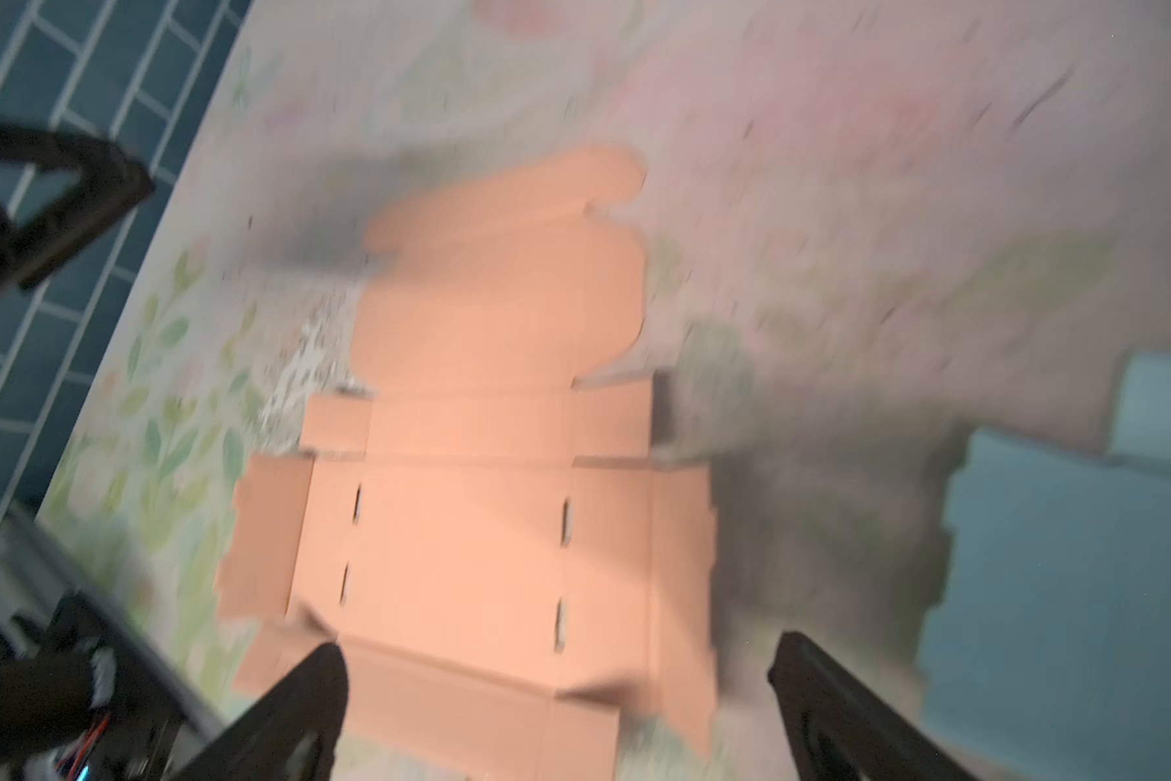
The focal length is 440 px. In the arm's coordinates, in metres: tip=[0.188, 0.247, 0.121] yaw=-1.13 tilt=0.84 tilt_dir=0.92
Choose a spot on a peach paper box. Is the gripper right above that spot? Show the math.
Peach paper box: at (473, 534)
Spot straight below the gripper: (667, 594)
Error right in the image ≈ -0.105 m
Error up in the image ≈ 0.023 m
Image right, in the arm's axes = (cos(yaw), sin(yaw)) = (cos(-1.13), sin(-1.13)) = (0.427, -0.904)
Image up, in the arm's axes = (-sin(yaw), cos(yaw)) = (0.904, 0.427)
Move = error right · image right + error up · image up = -0.105 · (0.427, -0.904) + 0.023 · (0.904, 0.427) = (-0.024, 0.105) m
New position = tip + move = (0.188, 0.247) + (-0.024, 0.105) = (0.164, 0.352) m
Distance to move = √((-0.024)² + 0.105²) = 0.108 m
Lined up (within 0.02 m)? 0.108 ≥ 0.02, so no
